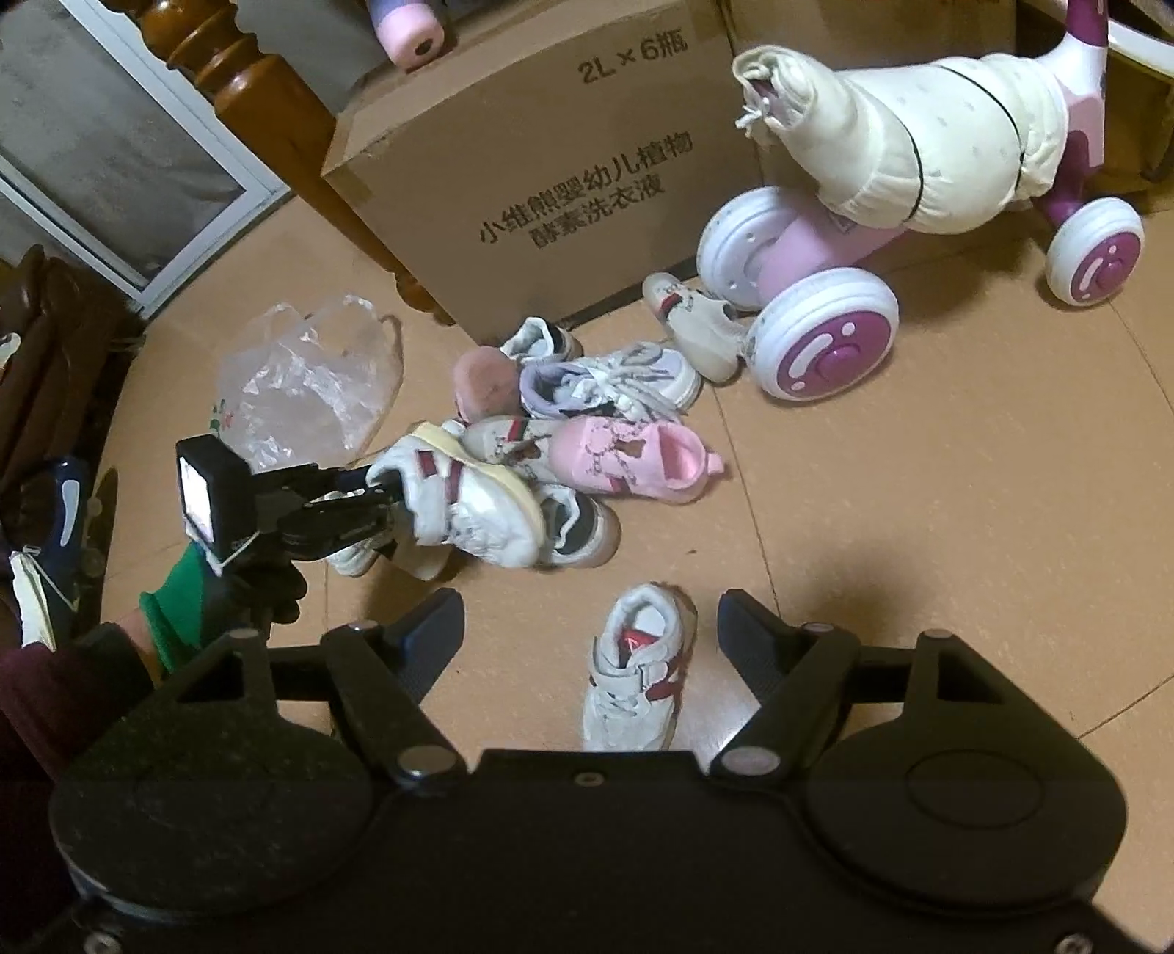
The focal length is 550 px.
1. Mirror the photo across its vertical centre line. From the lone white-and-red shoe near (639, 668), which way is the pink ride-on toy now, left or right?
Left
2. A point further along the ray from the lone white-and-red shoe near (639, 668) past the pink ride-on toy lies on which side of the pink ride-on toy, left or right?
Right
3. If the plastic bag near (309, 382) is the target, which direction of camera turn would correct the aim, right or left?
Left
